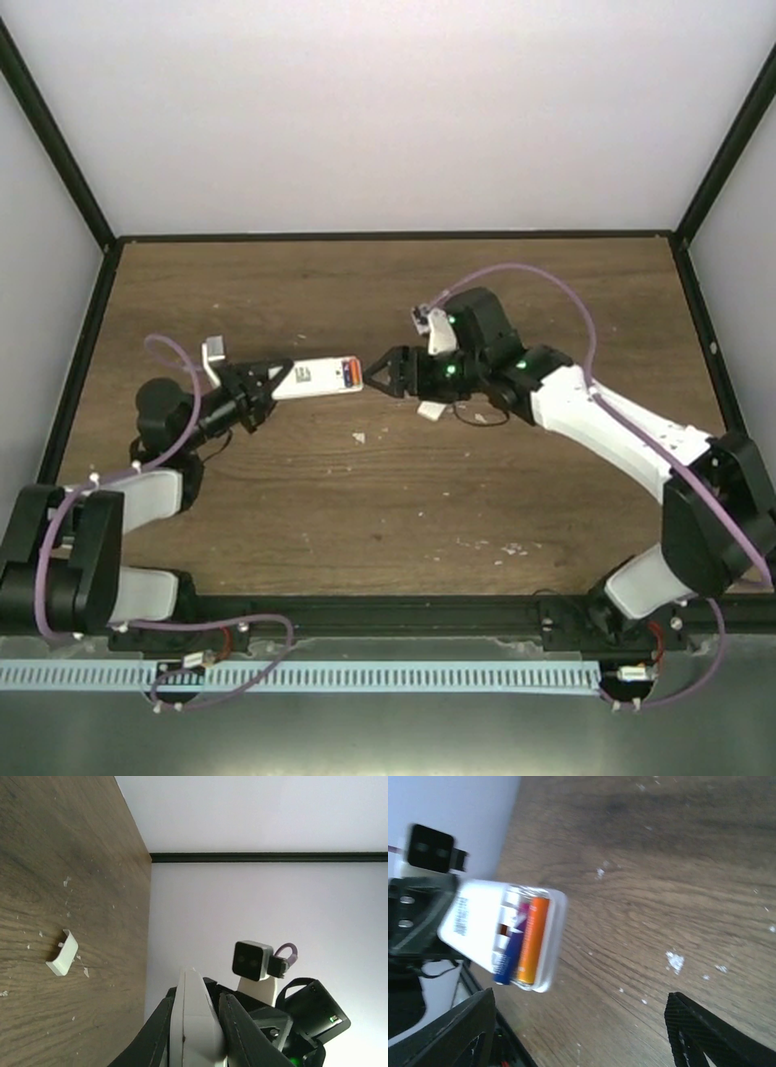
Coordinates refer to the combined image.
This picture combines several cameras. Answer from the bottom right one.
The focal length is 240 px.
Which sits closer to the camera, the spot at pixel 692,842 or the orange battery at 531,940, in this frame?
The orange battery at 531,940 is closer to the camera.
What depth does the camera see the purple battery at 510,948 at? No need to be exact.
Around 12 cm.
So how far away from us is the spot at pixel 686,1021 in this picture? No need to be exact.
8 cm, roughly.
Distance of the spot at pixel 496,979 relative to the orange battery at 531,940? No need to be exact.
3 cm or so.
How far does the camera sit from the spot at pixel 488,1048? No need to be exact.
The camera is 9 cm from the spot at pixel 488,1048.
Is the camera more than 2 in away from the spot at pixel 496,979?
yes
